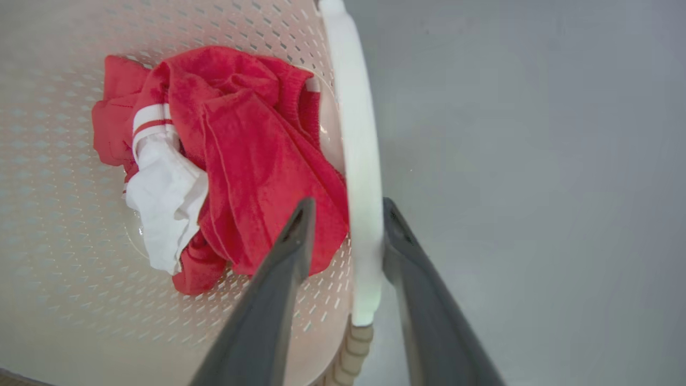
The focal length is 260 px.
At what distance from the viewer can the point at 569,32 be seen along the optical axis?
0.212 meters

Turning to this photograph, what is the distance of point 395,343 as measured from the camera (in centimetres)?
25.9

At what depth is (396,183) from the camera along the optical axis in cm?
25.2

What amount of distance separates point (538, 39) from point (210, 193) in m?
0.292

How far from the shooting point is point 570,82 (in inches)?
8.59

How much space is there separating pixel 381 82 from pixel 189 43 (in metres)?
0.166

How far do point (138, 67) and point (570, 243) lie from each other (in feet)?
1.332

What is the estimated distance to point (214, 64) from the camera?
0.654ft

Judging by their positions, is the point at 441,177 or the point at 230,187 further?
the point at 441,177

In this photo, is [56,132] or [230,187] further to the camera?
[56,132]

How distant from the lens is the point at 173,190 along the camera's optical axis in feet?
0.620

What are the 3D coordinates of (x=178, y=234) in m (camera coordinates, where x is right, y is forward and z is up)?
(-0.126, 0.204, -0.035)

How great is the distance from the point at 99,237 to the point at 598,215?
482 millimetres

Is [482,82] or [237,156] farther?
[482,82]

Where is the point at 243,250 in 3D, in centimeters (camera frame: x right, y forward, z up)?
(-7.2, 19.7, -4.6)

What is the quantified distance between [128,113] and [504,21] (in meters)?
0.330

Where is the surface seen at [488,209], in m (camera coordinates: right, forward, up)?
(0.137, 0.242, -0.019)

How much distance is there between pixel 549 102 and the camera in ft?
0.732

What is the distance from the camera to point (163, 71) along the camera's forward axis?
18.6cm

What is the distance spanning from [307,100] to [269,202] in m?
0.089

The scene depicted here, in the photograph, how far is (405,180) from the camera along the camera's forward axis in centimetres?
25.1
